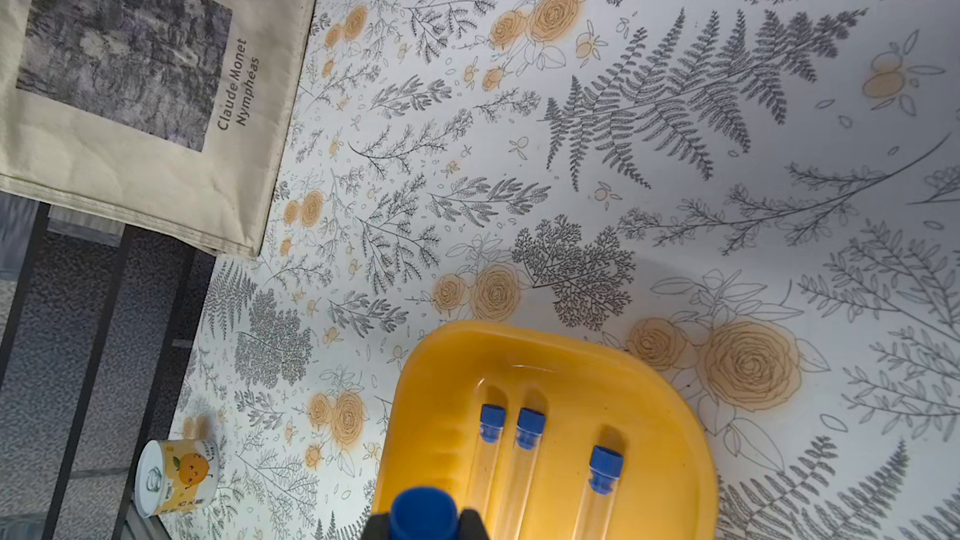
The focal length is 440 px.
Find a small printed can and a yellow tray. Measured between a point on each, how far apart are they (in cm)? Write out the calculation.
Small printed can: pixel (177, 467), depth ≈ 48.0 cm
Yellow tray: pixel (604, 402), depth ≈ 24.5 cm
Gap across the image ≈ 38.7 cm
Depth gap = 48.0 − 24.5 = 23.5 cm
Total distance = √(gap across the image² + depth gap²) = √(38.7² + 23.5²) = 45.3 cm
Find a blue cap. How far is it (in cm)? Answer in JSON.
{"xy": [604, 459], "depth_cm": 22.7}
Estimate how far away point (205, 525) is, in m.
0.510
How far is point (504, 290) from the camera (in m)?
0.305
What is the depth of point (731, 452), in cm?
20.8
